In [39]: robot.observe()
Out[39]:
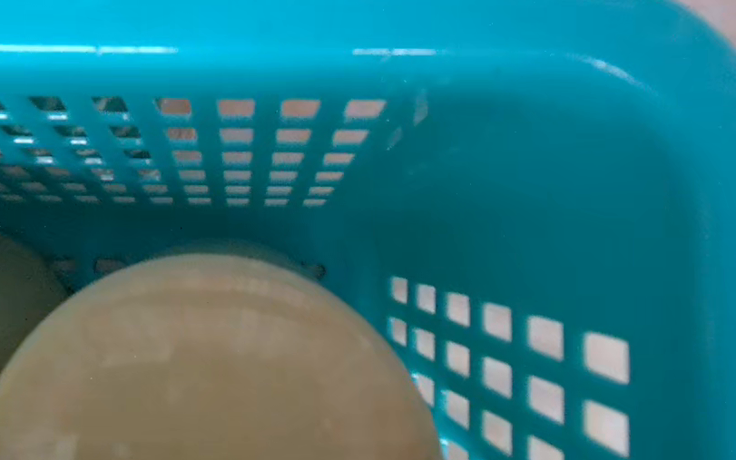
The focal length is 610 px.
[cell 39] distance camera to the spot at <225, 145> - 11.7 cm.
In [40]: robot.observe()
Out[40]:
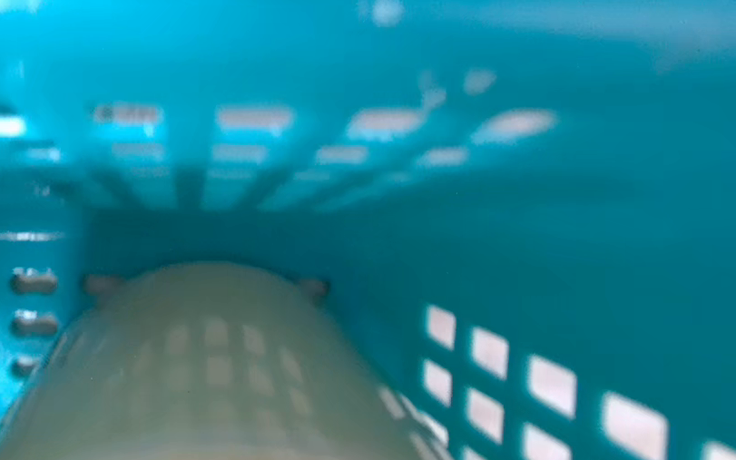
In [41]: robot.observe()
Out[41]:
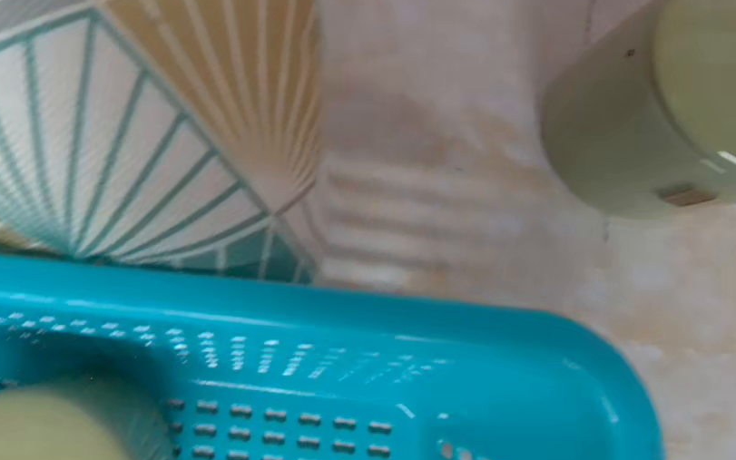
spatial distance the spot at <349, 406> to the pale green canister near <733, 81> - 17.8 cm.
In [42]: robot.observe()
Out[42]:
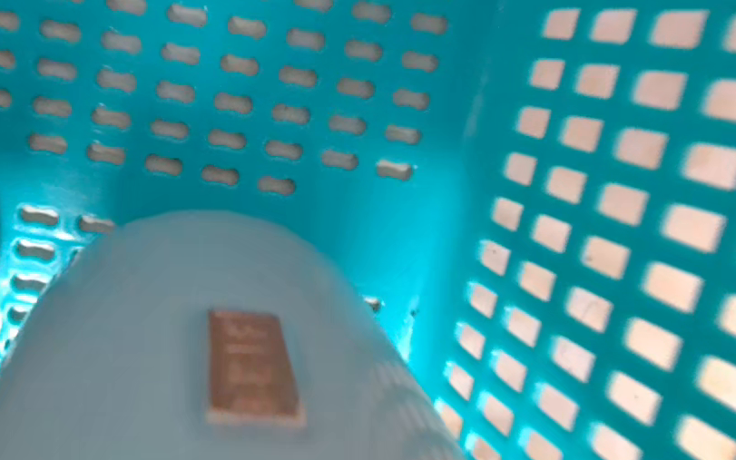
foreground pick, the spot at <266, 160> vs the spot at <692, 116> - The spot at <692, 116>.
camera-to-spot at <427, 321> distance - 18.4 cm.
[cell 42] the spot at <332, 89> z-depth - 16.1 cm.
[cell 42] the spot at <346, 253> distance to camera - 17.5 cm.
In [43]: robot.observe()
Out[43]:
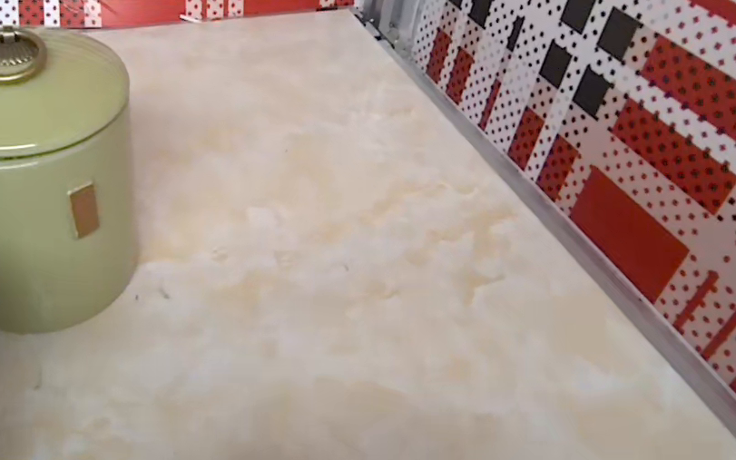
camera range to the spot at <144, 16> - 46.0 cm.
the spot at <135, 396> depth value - 21.8 cm.
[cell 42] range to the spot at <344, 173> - 16.8 cm.
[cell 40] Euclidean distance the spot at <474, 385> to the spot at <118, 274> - 7.3 cm.
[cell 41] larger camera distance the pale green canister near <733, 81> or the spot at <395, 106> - The spot at <395, 106>.
